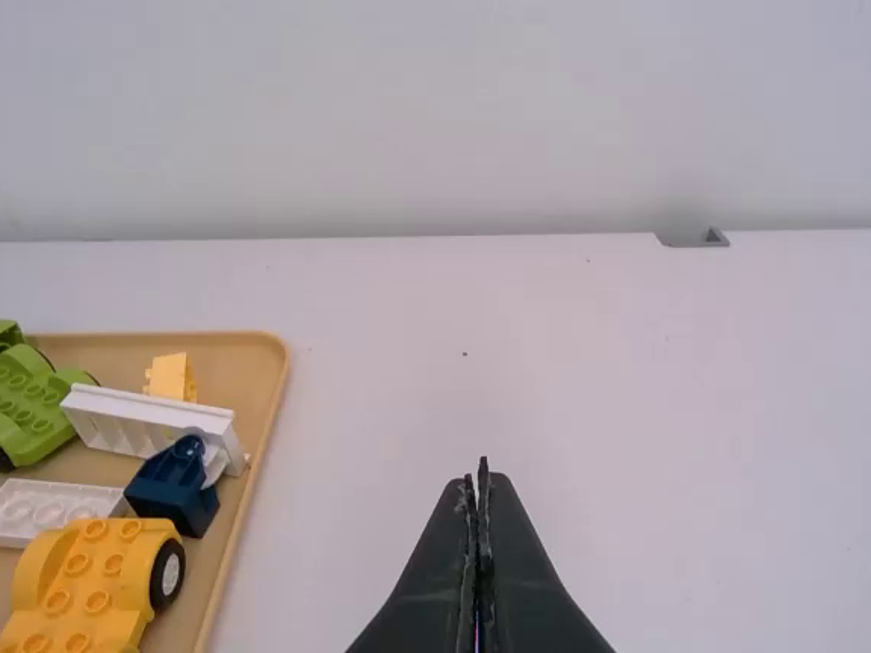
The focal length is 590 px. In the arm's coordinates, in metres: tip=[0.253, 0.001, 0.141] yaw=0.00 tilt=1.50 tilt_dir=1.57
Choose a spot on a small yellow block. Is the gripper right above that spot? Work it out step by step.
Small yellow block: pixel (171, 377)
Going straight down, the gripper lands: below the picture
Gap right in the picture ≈ -0.174 m
Gap up in the picture ≈ 0.215 m
Picture right, in the arm's axes = (cos(yaw), sin(yaw)) = (cos(0.00), sin(0.00)) = (1.000, 0.000)
Picture up, in the arm's axes = (-sin(yaw), cos(yaw)) = (0.000, 1.000)
Move = gap right × picture right + gap up × picture up = -0.174 × (1.000, 0.000) + 0.215 × (0.000, 1.000) = (-0.174, 0.215) m
Goal = tip + move = (0.253, 0.001) + (-0.174, 0.215) = (0.079, 0.216) m
Distance to move = √((-0.174)² + 0.215²) = 0.277 m
Lined up (within 0.02 m)? 0.277 ≥ 0.02, so no
